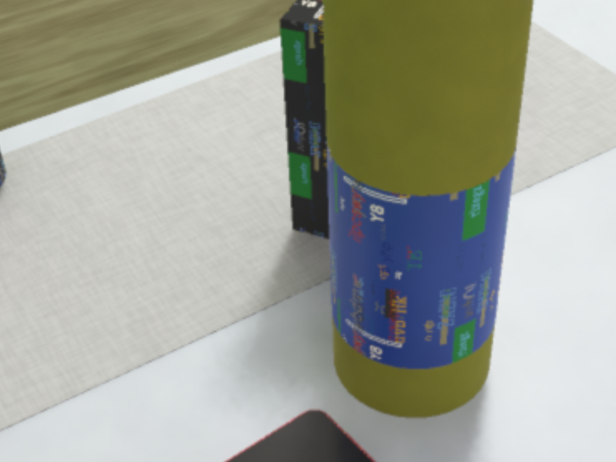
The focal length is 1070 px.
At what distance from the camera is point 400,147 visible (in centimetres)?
45.8

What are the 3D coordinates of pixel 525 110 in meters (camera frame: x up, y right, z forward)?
(0.086, 0.155, 0.779)

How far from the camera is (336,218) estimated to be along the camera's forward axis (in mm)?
518

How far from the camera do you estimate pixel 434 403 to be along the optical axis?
0.570 meters

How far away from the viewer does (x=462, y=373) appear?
562mm

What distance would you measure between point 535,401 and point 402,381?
0.258 ft

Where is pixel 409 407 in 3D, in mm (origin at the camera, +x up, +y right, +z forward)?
(-94, 54, 571)

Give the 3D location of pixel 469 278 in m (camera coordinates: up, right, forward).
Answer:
(-0.023, 0.077, 0.515)

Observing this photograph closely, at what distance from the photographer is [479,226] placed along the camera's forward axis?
496 millimetres

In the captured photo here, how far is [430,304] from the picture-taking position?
1.703ft

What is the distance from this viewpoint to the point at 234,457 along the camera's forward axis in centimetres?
55.1

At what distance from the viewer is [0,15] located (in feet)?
3.516

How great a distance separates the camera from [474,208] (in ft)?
1.594
